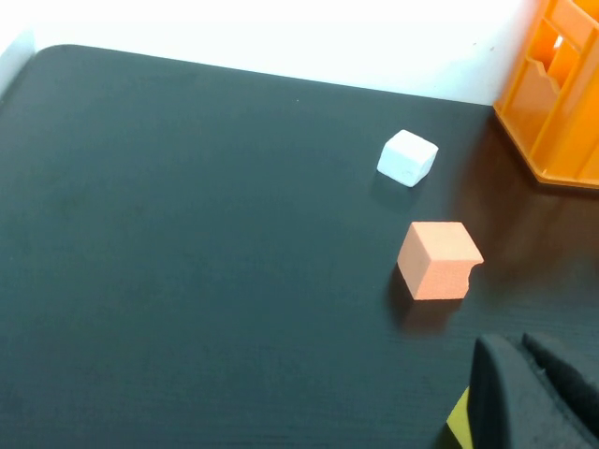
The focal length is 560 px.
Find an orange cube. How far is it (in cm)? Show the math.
Location: (440, 254)
Opposite edges: (398, 260), (482, 260)
Size in pixels = 482 − 398 = 84 px
Actual size ≈ 5.8 cm
Depth = focal length × actual size / size in pixels = 560 × 5.8 / 84 = 38.7 cm
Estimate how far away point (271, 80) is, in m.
0.591
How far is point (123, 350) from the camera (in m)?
0.309
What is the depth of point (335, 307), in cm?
36.0
